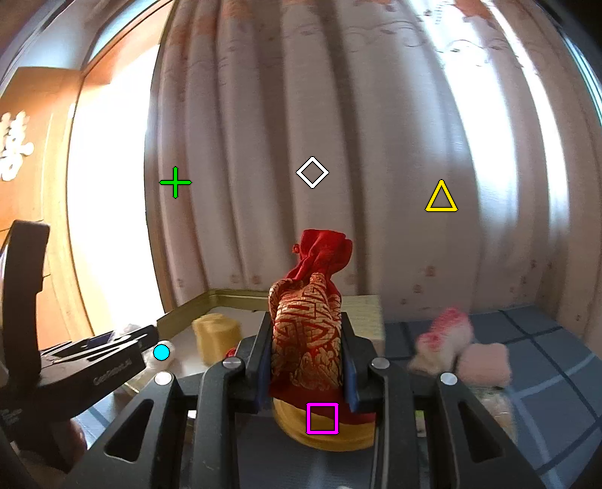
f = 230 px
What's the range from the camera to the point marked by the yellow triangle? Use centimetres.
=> 28.4 cm
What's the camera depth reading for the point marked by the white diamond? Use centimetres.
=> 30.8 cm
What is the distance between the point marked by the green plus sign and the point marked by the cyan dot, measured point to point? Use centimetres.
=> 28.0 cm
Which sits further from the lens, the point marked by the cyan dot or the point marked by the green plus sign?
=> the point marked by the green plus sign
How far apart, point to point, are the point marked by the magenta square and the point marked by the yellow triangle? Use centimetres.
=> 31.4 cm
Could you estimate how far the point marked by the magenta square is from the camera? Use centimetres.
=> 13.4 cm
